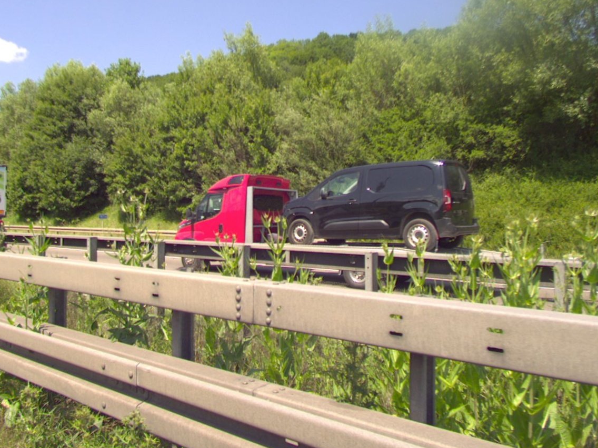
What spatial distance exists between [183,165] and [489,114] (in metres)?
17.1

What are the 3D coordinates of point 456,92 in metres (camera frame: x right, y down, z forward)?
(8.12, -6.70, 28.57)

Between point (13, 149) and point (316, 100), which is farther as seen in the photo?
point (13, 149)

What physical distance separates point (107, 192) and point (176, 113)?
11.5 meters

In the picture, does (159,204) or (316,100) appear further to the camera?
(159,204)

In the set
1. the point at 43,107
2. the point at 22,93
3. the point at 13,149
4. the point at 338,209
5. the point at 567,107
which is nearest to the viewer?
the point at 338,209

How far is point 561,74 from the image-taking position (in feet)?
71.4

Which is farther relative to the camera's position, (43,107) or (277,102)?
(43,107)

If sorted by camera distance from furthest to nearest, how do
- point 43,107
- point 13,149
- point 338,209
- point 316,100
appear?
point 13,149 → point 43,107 → point 316,100 → point 338,209

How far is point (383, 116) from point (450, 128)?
4.20m

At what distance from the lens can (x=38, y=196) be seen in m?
40.2

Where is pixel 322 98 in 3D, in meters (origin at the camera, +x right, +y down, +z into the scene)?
(1.20, -6.66, 28.68)

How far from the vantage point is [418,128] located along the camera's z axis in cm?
2748

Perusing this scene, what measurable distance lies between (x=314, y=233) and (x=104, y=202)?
3476 centimetres

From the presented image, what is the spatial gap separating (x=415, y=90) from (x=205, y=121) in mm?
11819

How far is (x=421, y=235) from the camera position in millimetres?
3160

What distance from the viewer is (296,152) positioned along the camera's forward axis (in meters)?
27.9

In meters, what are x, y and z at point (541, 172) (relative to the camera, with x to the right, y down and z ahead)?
(4.33, -0.91, 10.17)

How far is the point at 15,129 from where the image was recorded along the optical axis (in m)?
49.9

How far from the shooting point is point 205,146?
29.9 metres

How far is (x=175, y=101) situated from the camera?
34134mm

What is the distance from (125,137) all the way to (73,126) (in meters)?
7.67

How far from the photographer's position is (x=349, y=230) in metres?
11.3
